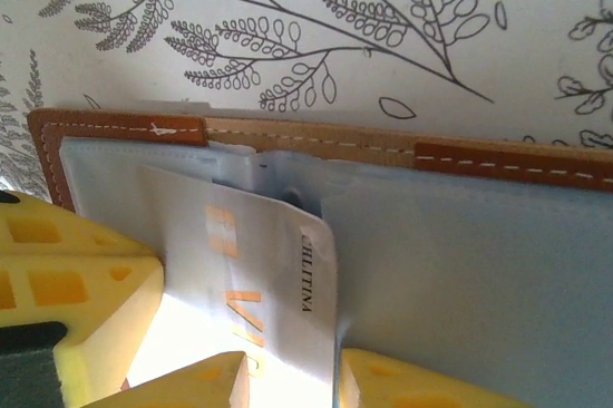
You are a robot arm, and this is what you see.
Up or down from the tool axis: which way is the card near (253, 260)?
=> up
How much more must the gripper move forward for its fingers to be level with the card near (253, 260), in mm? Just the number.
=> 9
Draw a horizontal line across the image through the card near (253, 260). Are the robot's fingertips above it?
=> no
